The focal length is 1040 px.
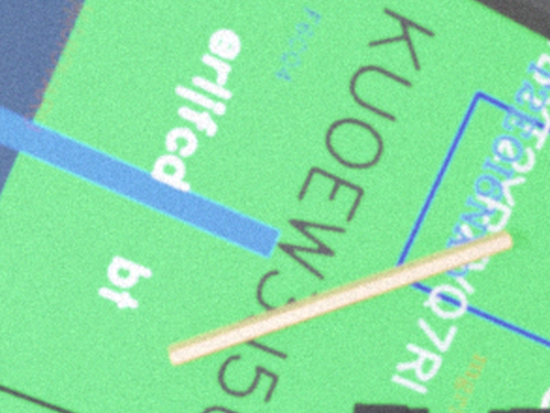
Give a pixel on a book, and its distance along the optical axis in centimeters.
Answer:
(231, 166), 21.5 centimeters

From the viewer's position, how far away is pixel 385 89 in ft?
0.711

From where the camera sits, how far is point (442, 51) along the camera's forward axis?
21.7 cm

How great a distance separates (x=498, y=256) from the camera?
0.223m

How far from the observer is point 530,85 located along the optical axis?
220mm
